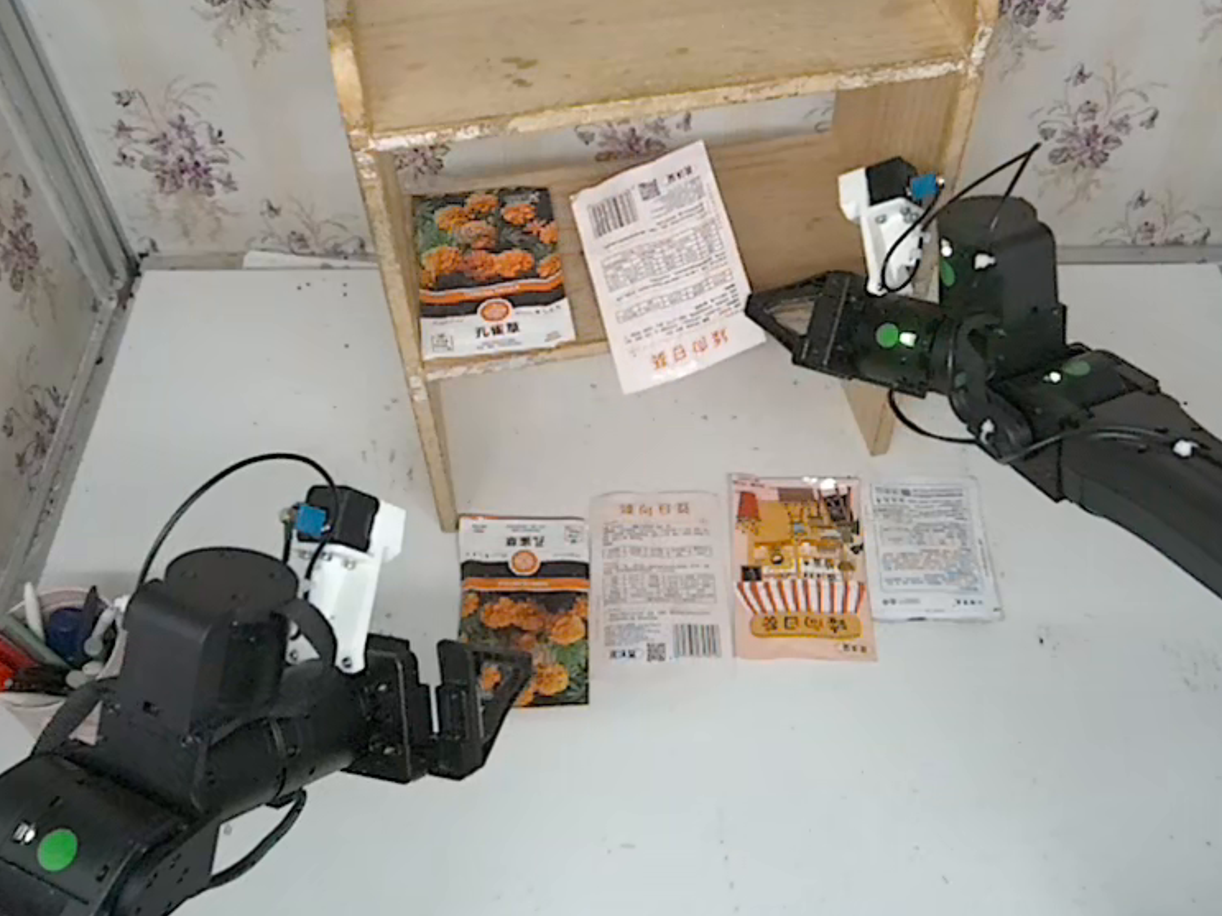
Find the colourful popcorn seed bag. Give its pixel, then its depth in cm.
(800, 548), 101.1 cm
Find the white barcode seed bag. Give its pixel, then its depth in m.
(660, 555), 1.009 m
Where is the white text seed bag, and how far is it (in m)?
(933, 550), 1.010 m
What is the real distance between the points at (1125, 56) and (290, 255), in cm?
84.9
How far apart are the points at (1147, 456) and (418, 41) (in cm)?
49.7
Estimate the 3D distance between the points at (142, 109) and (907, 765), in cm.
90.2
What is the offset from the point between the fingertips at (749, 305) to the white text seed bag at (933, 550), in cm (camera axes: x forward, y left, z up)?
15.8, -16.8, -19.7
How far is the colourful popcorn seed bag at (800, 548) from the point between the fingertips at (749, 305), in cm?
25.8
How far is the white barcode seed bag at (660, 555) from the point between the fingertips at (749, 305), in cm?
26.3
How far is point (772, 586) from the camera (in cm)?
99.1
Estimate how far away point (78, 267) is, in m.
1.212
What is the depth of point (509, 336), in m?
0.878
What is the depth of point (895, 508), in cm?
103.3
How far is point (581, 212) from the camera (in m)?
0.921
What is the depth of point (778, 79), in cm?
73.7
